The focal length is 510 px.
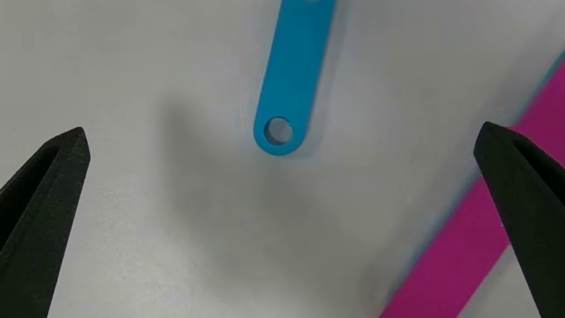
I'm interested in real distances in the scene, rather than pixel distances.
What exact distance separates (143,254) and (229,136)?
52mm

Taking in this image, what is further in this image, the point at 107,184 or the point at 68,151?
the point at 107,184

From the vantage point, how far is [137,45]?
7.07 inches

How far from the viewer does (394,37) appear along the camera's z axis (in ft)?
0.601

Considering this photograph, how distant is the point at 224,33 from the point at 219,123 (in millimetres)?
32

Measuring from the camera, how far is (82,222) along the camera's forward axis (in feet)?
0.581

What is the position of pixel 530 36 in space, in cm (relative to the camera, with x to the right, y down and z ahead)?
(8.7, -4.3, 18.5)

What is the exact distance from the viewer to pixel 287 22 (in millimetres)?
174

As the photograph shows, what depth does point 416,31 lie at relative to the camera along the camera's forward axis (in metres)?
0.183

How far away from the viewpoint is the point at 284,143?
17.5cm

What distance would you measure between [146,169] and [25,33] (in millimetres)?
67

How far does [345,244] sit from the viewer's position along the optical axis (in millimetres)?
181

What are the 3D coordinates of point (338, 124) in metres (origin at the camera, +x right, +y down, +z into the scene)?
(0.019, -0.012, 0.182)

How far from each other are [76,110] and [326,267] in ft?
0.347

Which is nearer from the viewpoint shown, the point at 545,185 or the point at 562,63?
the point at 545,185

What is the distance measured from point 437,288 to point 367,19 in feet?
0.312

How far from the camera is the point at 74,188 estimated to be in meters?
0.117

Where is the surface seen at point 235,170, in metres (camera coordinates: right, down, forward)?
(-0.017, 0.004, 0.180)

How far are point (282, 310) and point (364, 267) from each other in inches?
1.28

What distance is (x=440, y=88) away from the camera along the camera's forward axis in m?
0.183

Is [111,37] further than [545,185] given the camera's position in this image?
Yes
